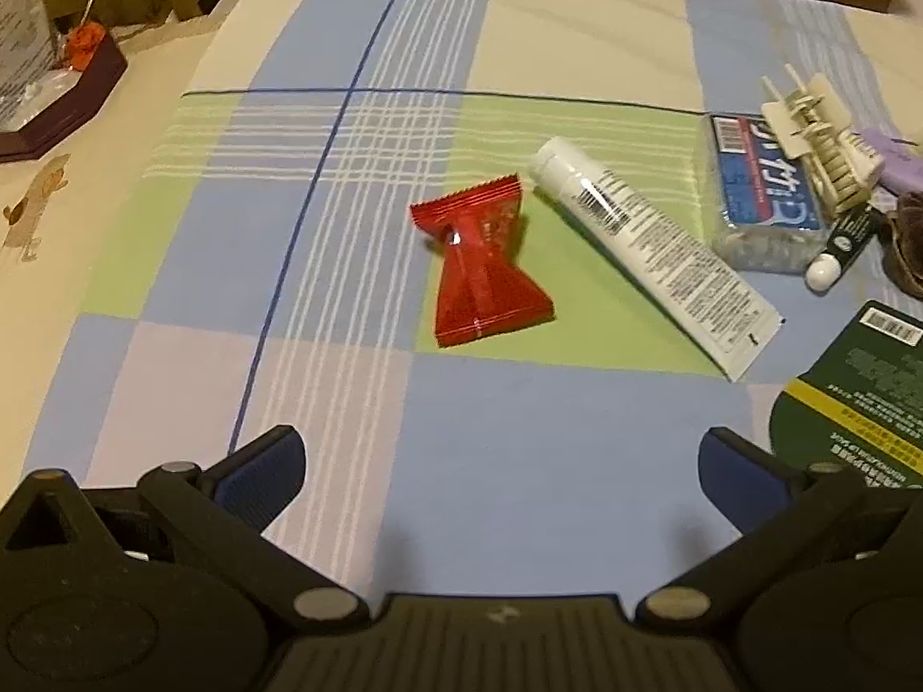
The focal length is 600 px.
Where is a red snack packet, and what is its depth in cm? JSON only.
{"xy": [485, 297], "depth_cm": 24.2}
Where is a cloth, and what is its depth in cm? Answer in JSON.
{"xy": [383, 71], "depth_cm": 35.1}
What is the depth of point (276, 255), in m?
0.279
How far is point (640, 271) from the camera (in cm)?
25.5
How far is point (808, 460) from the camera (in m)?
0.208
